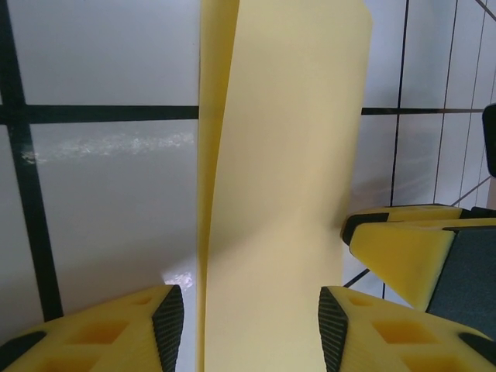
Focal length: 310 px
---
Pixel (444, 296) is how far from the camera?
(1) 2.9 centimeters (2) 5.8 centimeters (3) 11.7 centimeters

3

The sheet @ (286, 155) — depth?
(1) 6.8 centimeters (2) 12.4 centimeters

2

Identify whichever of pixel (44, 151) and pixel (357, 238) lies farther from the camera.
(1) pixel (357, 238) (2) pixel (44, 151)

1

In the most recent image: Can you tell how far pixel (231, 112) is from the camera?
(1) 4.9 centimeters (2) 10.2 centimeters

2

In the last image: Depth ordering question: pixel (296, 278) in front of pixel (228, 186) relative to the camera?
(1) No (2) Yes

1

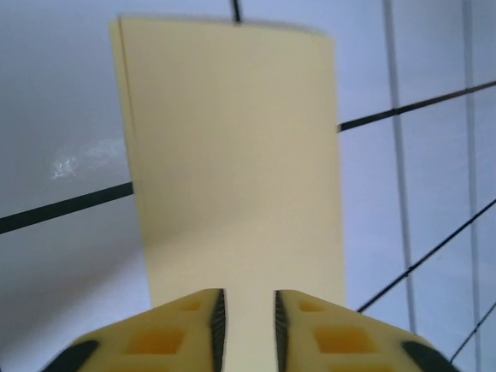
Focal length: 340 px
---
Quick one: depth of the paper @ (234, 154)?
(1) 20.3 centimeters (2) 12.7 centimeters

2

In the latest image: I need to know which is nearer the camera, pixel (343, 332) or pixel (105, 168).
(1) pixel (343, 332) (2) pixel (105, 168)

1

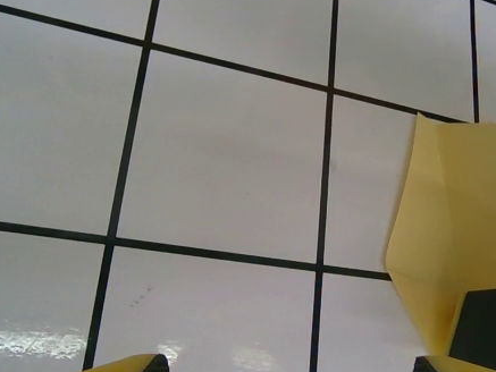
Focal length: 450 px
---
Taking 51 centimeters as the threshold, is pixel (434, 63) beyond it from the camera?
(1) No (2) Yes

1

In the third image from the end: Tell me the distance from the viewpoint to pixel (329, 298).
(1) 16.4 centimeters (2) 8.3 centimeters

2

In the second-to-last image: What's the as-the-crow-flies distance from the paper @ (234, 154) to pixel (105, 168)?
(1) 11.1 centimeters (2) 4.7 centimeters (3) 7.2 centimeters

2

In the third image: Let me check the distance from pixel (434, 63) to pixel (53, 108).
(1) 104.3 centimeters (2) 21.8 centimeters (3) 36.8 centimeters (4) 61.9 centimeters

2

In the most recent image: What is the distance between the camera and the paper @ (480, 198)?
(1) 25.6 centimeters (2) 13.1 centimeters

1

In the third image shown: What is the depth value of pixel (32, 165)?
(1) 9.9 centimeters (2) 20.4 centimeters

2

